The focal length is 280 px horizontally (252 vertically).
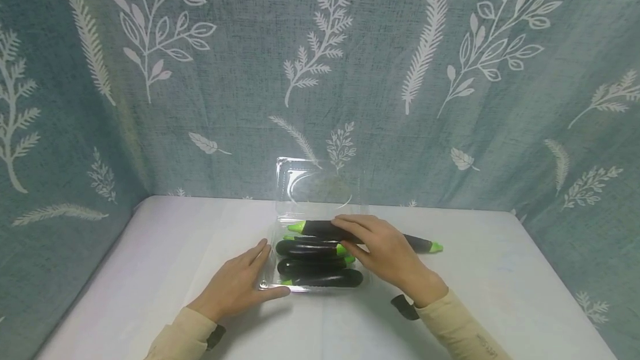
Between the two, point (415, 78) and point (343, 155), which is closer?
point (415, 78)

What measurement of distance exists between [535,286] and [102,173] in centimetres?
91.1

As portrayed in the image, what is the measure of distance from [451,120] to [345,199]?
32.4 centimetres

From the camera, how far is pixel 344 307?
0.53 m

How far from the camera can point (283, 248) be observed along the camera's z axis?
1.950ft

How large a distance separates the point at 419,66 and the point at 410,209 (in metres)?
0.39

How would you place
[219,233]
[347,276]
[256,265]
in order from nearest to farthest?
[256,265], [347,276], [219,233]

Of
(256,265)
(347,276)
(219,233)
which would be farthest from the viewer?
(219,233)

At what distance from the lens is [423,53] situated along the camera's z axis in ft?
1.79

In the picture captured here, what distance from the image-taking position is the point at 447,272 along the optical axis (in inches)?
24.25

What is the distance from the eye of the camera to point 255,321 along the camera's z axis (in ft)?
1.67

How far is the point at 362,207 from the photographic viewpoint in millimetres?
739

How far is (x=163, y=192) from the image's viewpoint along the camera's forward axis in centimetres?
74.1

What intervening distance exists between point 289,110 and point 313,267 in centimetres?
38.2

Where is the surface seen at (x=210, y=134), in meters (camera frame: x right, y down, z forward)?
(-0.257, -0.118, 0.645)

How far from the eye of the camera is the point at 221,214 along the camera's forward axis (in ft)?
2.33

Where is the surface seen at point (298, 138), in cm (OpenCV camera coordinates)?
(-5.1, -10.9, 66.5)

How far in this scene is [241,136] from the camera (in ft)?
2.15

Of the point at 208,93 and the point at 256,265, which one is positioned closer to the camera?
the point at 256,265

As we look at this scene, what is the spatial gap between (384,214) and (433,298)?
13.85 inches

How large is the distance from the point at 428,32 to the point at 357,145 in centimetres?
28.0

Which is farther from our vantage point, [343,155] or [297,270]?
[343,155]

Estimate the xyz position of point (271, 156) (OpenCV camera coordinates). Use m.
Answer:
(-0.120, -0.065, 0.690)
